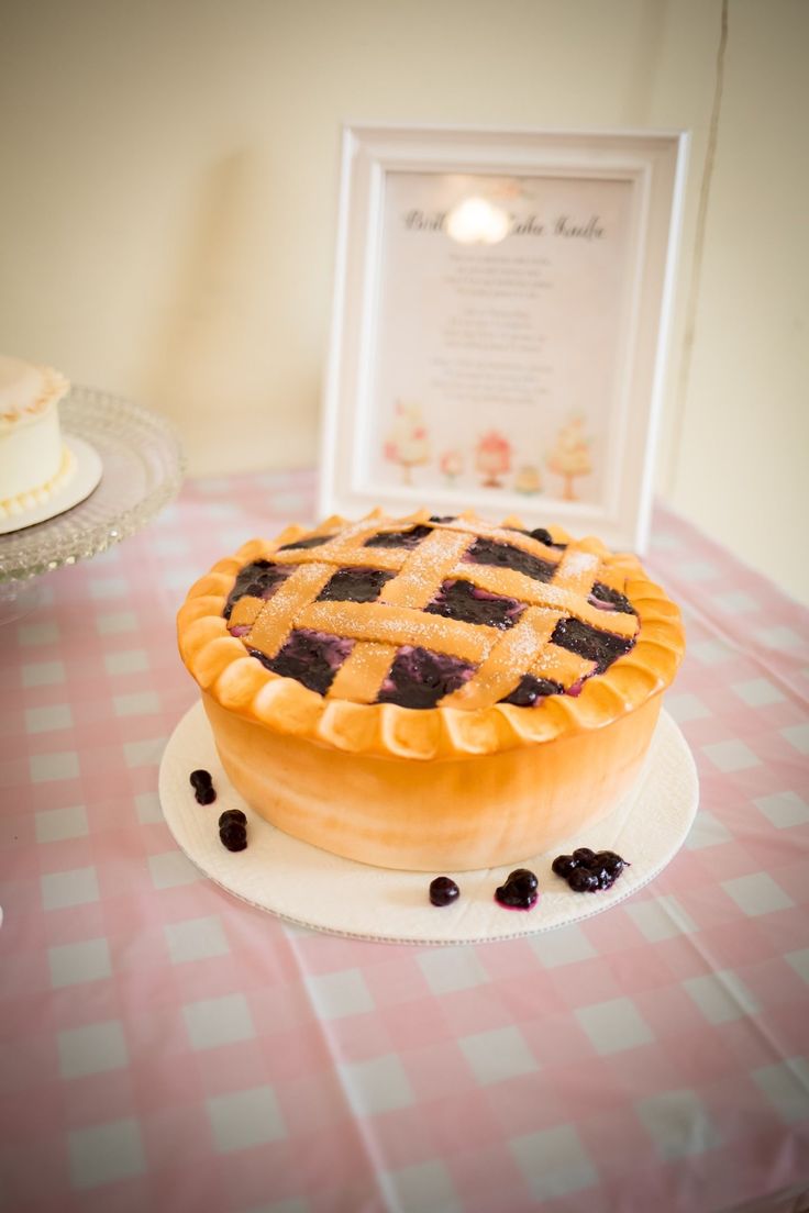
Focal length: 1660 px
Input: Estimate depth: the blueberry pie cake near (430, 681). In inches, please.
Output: 32.2 in
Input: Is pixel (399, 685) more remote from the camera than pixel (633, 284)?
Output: nope
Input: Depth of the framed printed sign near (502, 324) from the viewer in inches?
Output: 44.1 in
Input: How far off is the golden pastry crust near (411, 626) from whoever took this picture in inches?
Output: 33.0 in
